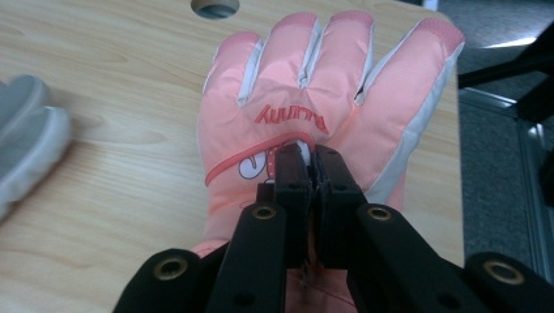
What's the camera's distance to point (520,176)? 93.2 cm
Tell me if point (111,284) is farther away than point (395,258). yes
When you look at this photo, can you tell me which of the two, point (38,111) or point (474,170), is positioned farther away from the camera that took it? point (474,170)
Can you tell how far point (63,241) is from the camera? 17.2 cm
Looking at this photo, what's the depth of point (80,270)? 16.6 cm
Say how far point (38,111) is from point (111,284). 11.9 cm
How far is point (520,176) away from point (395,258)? 117.6 cm
